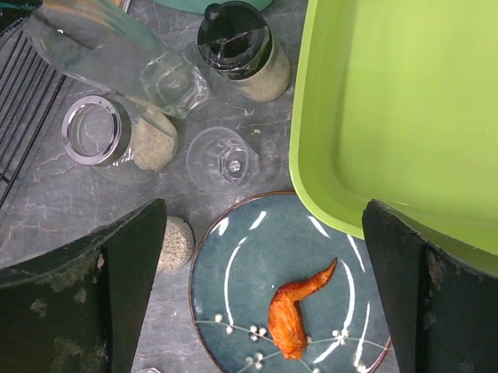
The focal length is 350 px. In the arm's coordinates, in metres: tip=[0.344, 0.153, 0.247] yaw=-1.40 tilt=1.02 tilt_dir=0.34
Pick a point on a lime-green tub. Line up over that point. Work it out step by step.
Lime-green tub: pixel (424, 105)
Going straight down, the gripper lands at: (310, 206)
Error right in the image ≈ 0.108 m
Error up in the image ≈ 0.101 m
Image right, in the arm's axes = (cos(yaw), sin(yaw)) = (cos(-1.40), sin(-1.40)) = (0.170, -0.985)
Image up, in the arm's axes = (-sin(yaw), cos(yaw)) = (0.985, 0.170)
Move = error right × image right + error up × image up = 0.108 × (0.170, -0.985) + 0.101 × (0.985, 0.170) = (0.118, -0.089) m
New position = tip + move = (0.344, 0.153) + (0.118, -0.089) = (0.462, 0.064) m
Distance to move = √(0.118² + (-0.089)²) = 0.148 m
Lined up before the move (within 0.02 m)? 0.148 ≥ 0.02, so no
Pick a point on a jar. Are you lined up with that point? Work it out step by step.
Jar: pixel (125, 140)
Going straight down, the gripper lands at: (310, 206)
Error right in the image ≈ -0.171 m
Error up in the image ≈ 0.063 m
Image right, in the arm's axes = (cos(yaw), sin(yaw)) = (cos(-1.40), sin(-1.40)) = (0.170, -0.985)
Image up, in the arm's axes = (-sin(yaw), cos(yaw)) = (0.985, 0.170)
Move = error right × image right + error up × image up = -0.171 × (0.170, -0.985) + 0.063 × (0.985, 0.170) = (0.033, 0.179) m
New position = tip + move = (0.344, 0.153) + (0.033, 0.179) = (0.377, 0.332) m
Distance to move = √(0.033² + 0.179²) = 0.182 m
Lined up (within 0.02 m)? 0.182 ≥ 0.02, so no
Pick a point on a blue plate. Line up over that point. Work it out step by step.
Blue plate: pixel (266, 244)
Going straight down, the gripper lands at: (310, 206)
Error right in the image ≈ -0.059 m
Error up in the image ≈ -0.041 m
Image right, in the arm's axes = (cos(yaw), sin(yaw)) = (cos(-1.40), sin(-1.40)) = (0.170, -0.985)
Image up, in the arm's axes = (-sin(yaw), cos(yaw)) = (0.985, 0.170)
Move = error right × image right + error up × image up = -0.059 × (0.170, -0.985) + (-0.041) × (0.985, 0.170) = (-0.050, 0.051) m
New position = tip + move = (0.344, 0.153) + (-0.050, 0.051) = (0.294, 0.204) m
Distance to move = √((-0.050)² + 0.051²) = 0.071 m
Lined up before the move (within 0.02 m)? 0.071 ≥ 0.02, so no
